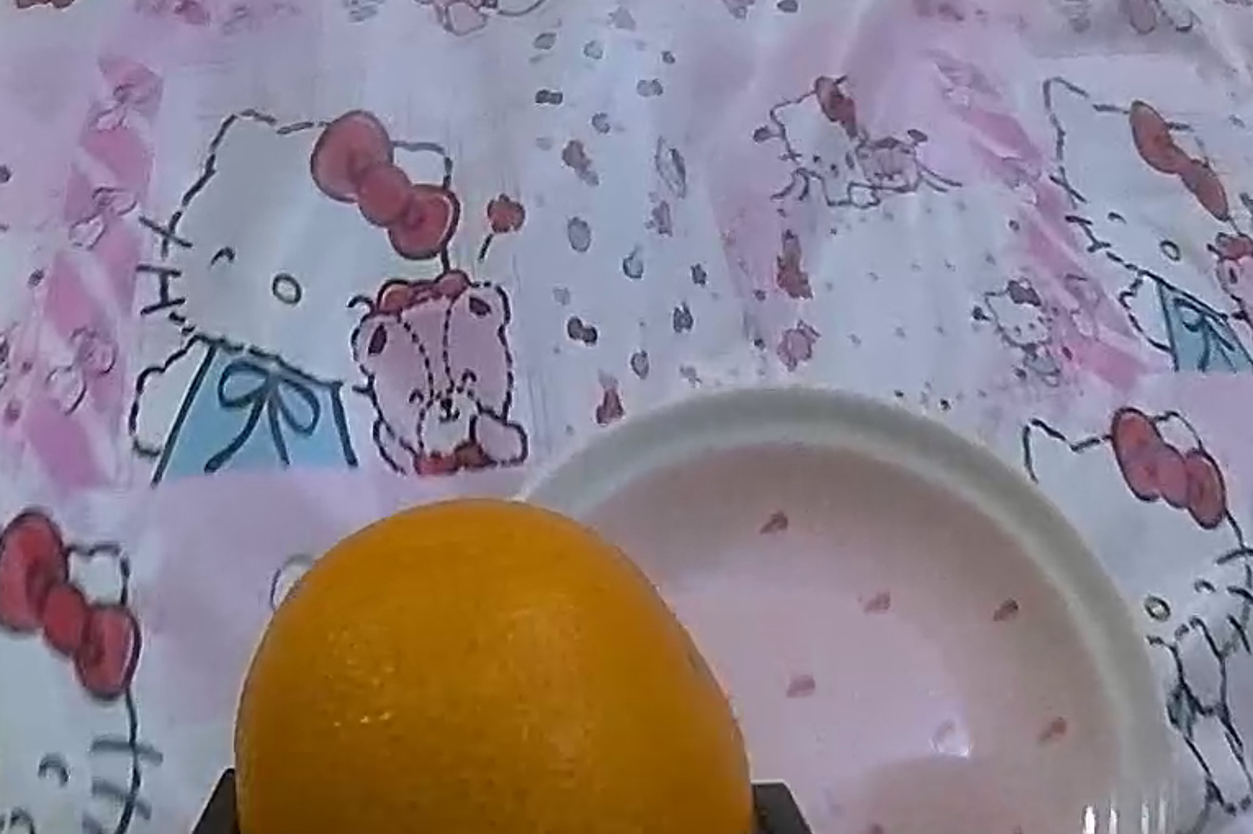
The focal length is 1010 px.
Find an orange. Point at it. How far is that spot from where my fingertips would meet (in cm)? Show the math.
Where the fingertips would meet: pixel (500, 808), depth ≈ 13.1 cm
Orange: pixel (491, 769), depth ≈ 8.6 cm
Ahead = object depth − fingertip depth = 8.6 − 13.1 = -4.5 cm
Right of the fingertips ≈ -0.1 cm
Down from the fingertips ≈ -1.5 cm
Straight-line distance = √(ahead² + right² + down²) = √((-4.5)² + (-0.1)² + (-1.5)²) = 4.7 cm
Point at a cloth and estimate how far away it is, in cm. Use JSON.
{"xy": [417, 23], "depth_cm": 32.6}
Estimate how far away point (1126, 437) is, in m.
0.277
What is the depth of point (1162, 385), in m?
0.284
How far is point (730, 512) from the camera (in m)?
0.263
